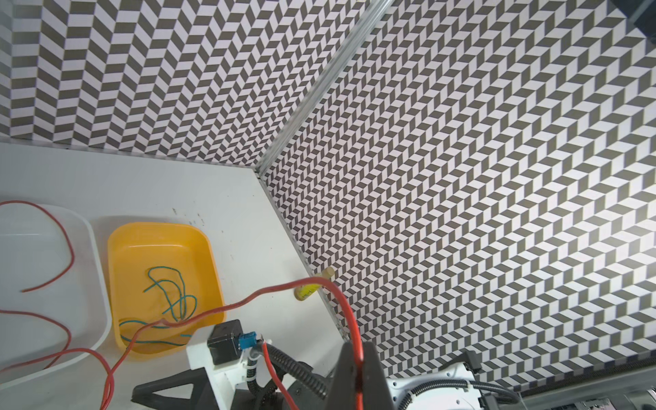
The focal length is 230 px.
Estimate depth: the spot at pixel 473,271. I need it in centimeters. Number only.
59.5
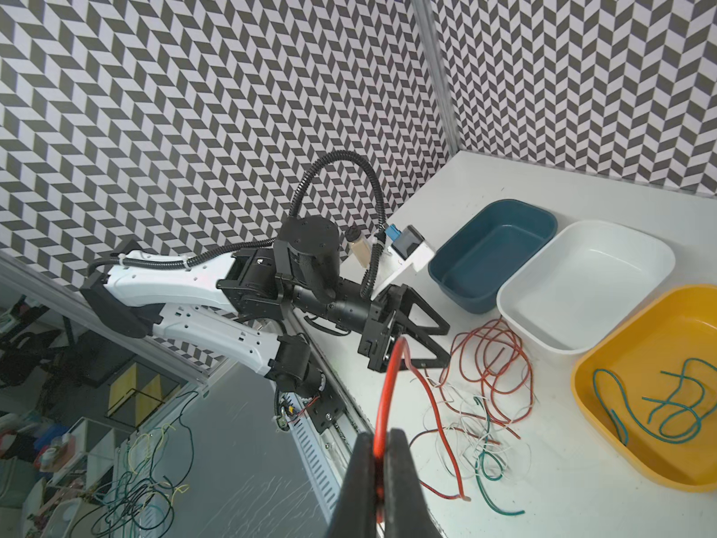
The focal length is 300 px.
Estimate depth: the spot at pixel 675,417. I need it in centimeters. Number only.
37.2
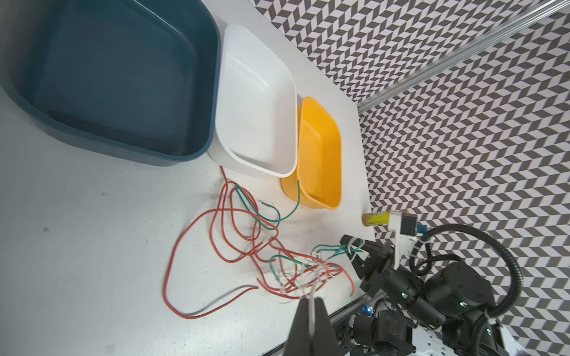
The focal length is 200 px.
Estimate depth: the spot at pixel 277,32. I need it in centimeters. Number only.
58.0
